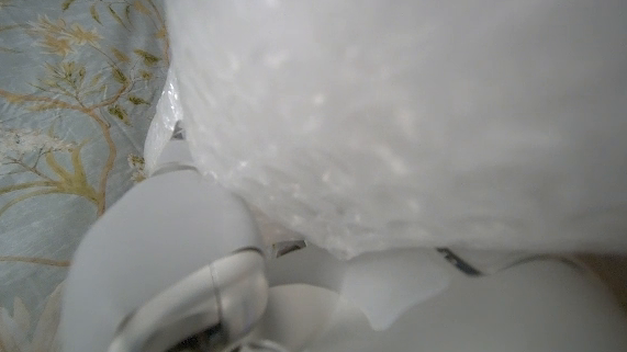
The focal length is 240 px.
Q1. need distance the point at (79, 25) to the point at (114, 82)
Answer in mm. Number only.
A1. 141

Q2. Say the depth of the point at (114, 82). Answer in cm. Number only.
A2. 44.6

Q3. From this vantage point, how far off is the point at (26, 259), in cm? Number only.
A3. 27.4

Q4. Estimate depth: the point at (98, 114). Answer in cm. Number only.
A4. 40.0

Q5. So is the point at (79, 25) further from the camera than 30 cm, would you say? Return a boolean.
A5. true

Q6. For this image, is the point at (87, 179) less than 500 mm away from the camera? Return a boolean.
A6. true

